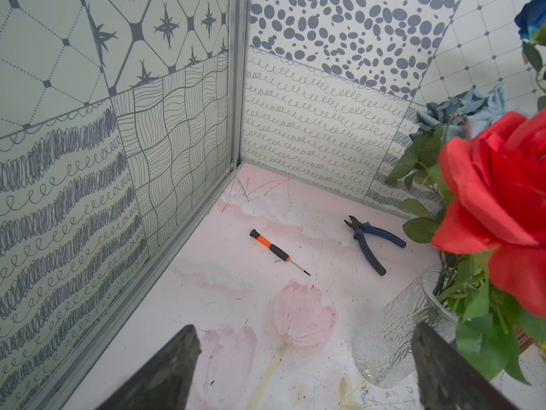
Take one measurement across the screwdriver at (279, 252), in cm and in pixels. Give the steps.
True size: about 14.4 cm
Opposite edges: (251, 231), (309, 275)
Size in the image = sqrt((309 - 251)^2 + (275 - 231)^2) = 73 px
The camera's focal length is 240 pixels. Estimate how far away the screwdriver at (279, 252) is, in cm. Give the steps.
Depth = focal length * true size / size in the image = 240 * 14.4 / 73 = 47.3 cm
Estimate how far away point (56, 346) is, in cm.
31.5
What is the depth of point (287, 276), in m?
0.455
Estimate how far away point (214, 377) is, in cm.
32.6
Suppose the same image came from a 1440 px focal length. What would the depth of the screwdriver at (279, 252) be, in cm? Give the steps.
Depth = focal length * true size / size in the image = 1440 * 14.4 / 73 = 284.1 cm
